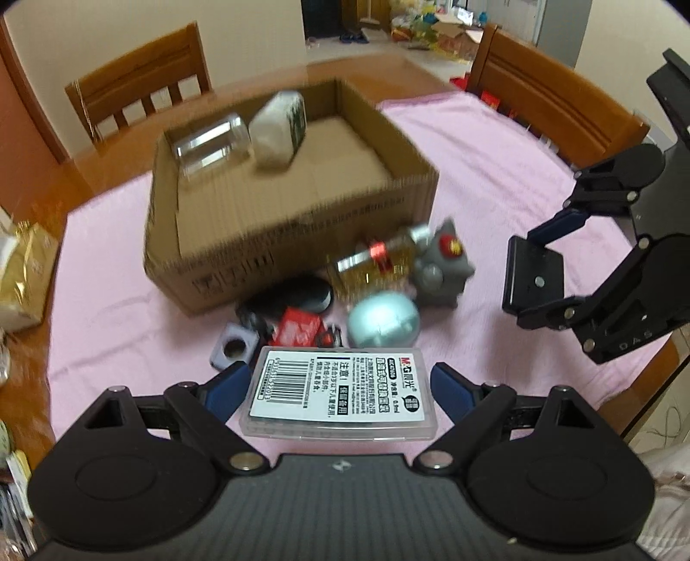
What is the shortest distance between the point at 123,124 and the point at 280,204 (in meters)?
0.718

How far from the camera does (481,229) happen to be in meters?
0.315

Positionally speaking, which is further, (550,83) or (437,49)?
(437,49)

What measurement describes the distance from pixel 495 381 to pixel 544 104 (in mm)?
518

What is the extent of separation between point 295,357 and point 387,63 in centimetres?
66.6

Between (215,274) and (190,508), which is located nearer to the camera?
(190,508)

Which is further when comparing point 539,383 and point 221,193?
point 221,193

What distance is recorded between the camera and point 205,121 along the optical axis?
1.132ft

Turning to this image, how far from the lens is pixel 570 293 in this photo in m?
0.272

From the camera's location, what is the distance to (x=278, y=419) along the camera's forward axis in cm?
13.0

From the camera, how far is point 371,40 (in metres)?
2.630

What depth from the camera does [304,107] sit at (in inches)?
15.27

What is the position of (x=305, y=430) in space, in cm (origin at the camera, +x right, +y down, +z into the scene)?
(-1.5, 6.0, 12.8)

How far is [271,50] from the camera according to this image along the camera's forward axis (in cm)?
159.8

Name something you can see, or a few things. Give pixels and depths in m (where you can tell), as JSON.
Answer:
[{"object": "clear case", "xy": [340, 395]}, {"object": "cardboard box", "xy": [293, 225], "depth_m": 0.232}]

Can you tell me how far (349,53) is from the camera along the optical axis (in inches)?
94.27

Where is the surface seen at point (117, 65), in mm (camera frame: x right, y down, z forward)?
(-572, -573, 512)

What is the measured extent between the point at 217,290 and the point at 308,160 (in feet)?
0.647
